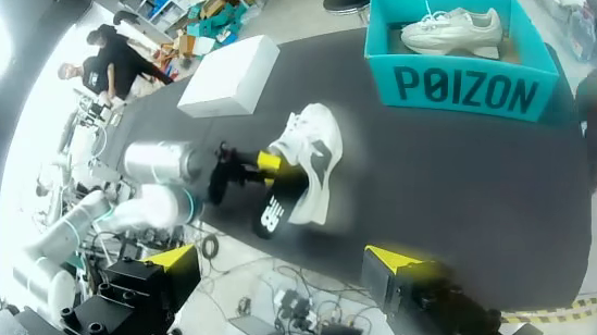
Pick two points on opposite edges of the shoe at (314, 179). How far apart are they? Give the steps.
Actual size ~ 24.4 cm
Edge pixels: (297, 114), (326, 220)
Apparent size = sqrt((326 - 297)**2 + (220 - 114)**2) = 110 px
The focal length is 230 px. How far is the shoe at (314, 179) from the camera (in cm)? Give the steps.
Distance = focal length * actual size / apparent size = 230 * 24.4 / 110 = 51.0 cm
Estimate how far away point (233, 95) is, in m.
0.66
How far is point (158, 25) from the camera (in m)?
3.77
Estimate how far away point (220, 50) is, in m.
0.85
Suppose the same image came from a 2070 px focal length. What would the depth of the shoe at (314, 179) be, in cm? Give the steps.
Distance = focal length * actual size / apparent size = 2070 * 24.4 / 110 = 459.2 cm
